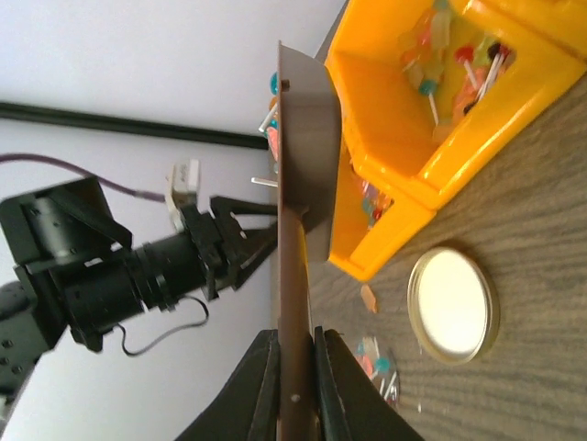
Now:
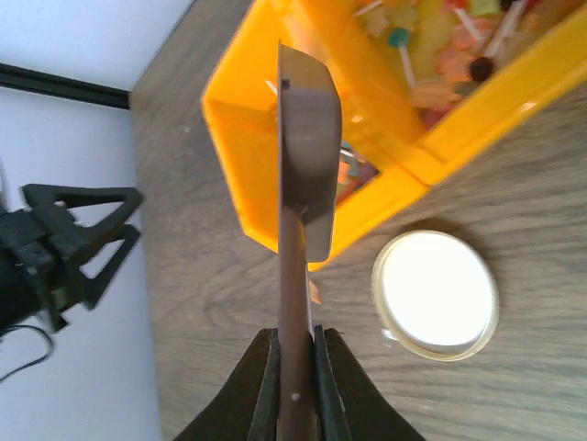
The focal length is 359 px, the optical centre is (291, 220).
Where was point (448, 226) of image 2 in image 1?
[462, 245]
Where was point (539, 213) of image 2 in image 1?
[527, 234]
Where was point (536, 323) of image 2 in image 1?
[525, 336]
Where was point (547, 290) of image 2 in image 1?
[533, 305]
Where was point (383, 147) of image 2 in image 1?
[387, 179]
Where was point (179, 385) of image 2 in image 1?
hidden
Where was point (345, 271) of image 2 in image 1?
[394, 284]
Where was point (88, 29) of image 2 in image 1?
[237, 95]
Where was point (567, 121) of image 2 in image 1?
[546, 152]
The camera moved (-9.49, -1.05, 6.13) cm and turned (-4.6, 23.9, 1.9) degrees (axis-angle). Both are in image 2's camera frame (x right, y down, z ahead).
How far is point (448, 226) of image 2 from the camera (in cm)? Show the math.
Match in image 1: (462, 245)
Lens distortion: small
Without the rotation = (462, 245) rotated by (4.6, -23.9, -1.9) degrees = (301, 212)
Shift in x = 301 − 448 = -147 px
Pixels from centre = 301 − 291 = 10 px
Depth = (focal length × move right − pixels from centre × move ahead) ÷ shift = (359 × (-9.49) − 10 × 6.13) ÷ (-147) = (-3406.91 − 61.3) ÷ (-147) = -3468.21 ÷ (-147) = 23.6 cm
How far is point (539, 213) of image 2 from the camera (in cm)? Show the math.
Match in image 1: (527, 234)
Lens distortion: small
Without the rotation = (527, 234) rotated by (4.6, -23.9, -1.9) degrees = (350, 200)
Shift in x = 350 − 539 = -189 px
Pixels from centre = 350 − 291 = 59 px
Depth = (focal length × move right − pixels from centre × move ahead) ÷ shift = (359 × (-9.49) − 59 × 6.13) ÷ (-189) = (-3406.91 − 361.67) ÷ (-189) = -3768.58 ÷ (-189) = 19.9 cm
